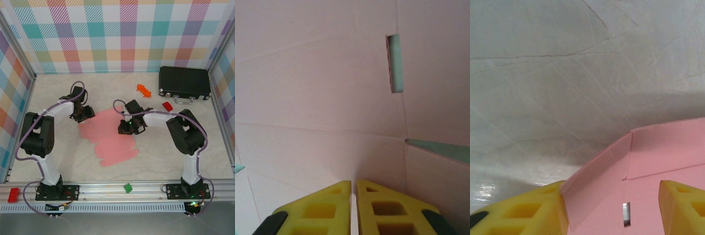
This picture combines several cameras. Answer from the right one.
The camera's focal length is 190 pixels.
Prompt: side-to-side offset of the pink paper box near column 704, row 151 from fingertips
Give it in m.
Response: 0.061 metres to the right

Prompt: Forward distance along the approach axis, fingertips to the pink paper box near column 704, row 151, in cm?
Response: approx. 3.9 centimetres

